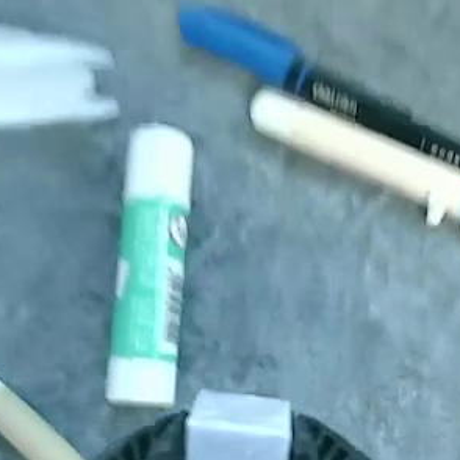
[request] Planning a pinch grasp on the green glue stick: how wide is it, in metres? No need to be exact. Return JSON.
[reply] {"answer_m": 0.02}
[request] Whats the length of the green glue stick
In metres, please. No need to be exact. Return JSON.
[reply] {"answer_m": 0.08}
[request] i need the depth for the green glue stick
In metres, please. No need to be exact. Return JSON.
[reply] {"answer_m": 0.20}
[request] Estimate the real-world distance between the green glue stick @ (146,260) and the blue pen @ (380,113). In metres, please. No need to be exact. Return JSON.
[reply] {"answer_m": 0.09}
